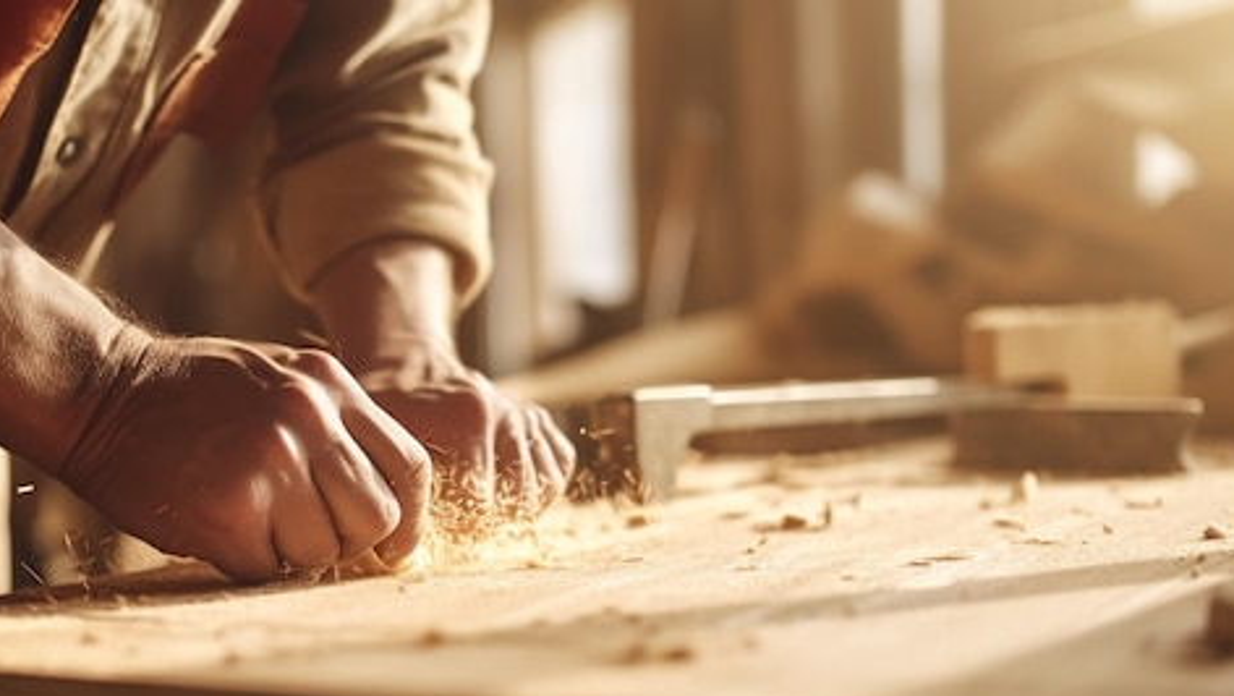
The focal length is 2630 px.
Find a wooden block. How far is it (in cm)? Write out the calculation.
Pixel: (1078, 346)
Edge pixels: (966, 344), (1177, 351)
Size in pixels = sqrt((1177 - 966)^2 + (351 - 344)^2) = 211 px
Actual size: about 12.0 cm
Depth = focal length * actual size / size in pixels = 2630 * 12.0 / 211 = 149.6 cm
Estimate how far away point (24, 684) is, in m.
0.80
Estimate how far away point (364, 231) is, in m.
1.23
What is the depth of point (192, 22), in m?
1.16
